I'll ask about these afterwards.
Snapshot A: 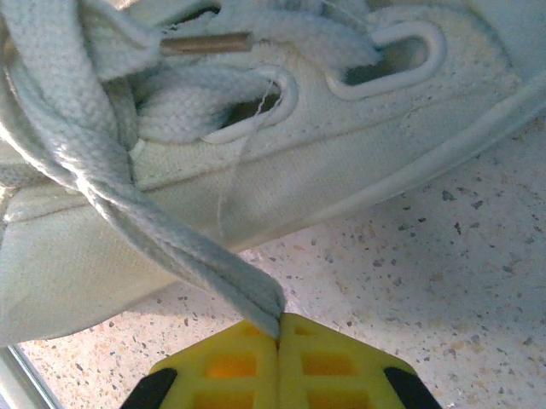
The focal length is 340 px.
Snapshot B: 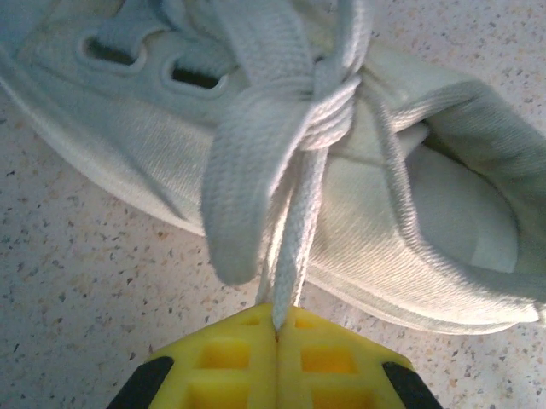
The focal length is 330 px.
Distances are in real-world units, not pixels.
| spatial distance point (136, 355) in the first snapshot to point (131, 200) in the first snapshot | 0.135m |
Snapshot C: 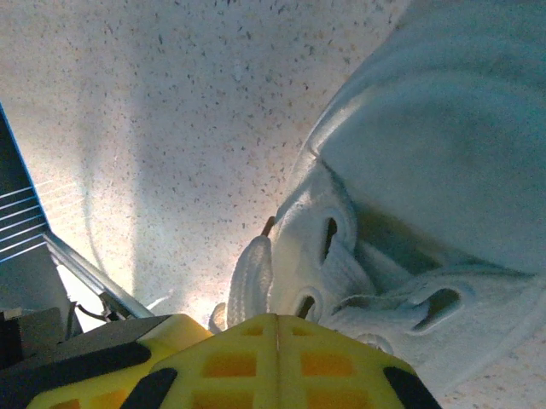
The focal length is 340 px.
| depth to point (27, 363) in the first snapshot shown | 0.197m |
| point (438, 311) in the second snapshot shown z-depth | 0.100m |
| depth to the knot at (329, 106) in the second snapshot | 0.073m |
